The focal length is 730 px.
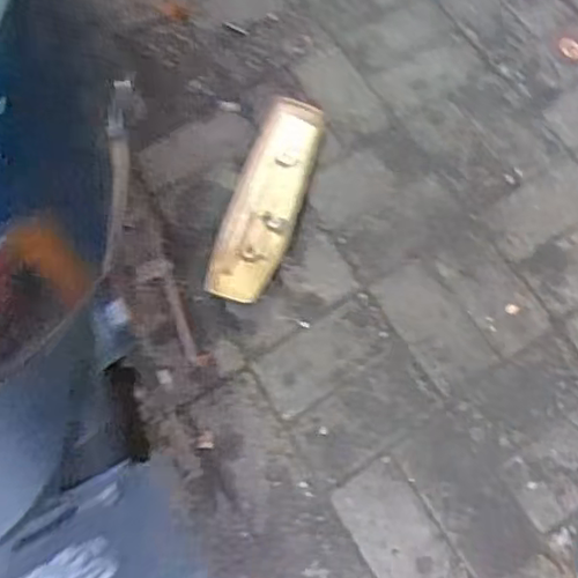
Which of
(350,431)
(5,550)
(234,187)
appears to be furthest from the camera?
(234,187)

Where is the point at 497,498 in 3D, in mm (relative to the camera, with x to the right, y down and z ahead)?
(272, 271, 965)

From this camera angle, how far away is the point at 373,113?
3.815ft

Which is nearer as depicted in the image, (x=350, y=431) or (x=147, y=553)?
(x=147, y=553)

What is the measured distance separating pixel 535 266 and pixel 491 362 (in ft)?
0.55

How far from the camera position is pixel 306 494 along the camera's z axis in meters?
0.98

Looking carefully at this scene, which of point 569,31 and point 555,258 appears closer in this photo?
point 555,258

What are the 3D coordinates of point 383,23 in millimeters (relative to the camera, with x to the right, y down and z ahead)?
(164, -466, 1226)

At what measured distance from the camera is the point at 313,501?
97.6 cm

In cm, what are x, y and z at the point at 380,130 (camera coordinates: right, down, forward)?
(14.9, -25.8, 115.6)

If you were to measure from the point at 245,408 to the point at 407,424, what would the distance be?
220 mm

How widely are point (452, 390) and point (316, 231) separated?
0.30 metres

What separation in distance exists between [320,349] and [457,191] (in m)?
0.33

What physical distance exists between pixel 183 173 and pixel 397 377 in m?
0.46

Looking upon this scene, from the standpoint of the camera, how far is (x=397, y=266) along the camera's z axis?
106.9 cm

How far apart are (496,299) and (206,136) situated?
0.52 metres

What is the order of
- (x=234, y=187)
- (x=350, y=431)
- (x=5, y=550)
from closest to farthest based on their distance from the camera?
(x=5, y=550), (x=350, y=431), (x=234, y=187)

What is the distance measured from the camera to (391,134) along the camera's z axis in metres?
1.16

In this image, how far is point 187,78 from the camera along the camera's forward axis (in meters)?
1.19

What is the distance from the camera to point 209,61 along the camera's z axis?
47.26 inches

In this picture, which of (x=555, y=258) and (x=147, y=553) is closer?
(x=147, y=553)

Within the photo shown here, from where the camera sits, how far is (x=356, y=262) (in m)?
1.07

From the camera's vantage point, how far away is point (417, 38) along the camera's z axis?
3.993 feet
